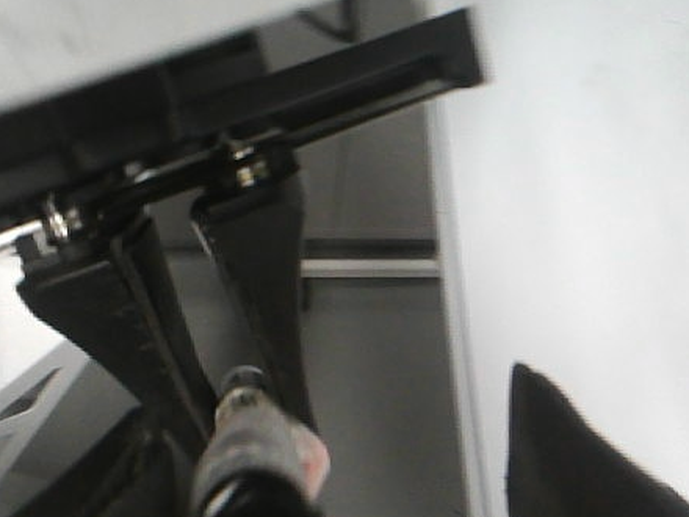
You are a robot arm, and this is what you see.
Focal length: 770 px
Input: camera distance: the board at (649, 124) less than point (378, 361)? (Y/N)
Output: Y
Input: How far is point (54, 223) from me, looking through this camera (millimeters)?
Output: roughly 158 mm
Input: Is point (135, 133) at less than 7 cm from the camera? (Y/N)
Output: N
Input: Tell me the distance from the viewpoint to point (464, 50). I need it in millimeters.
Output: roughly 181 mm
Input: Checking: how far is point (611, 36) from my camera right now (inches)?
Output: roughly 20.6 in
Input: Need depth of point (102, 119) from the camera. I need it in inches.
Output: roughly 5.6 in
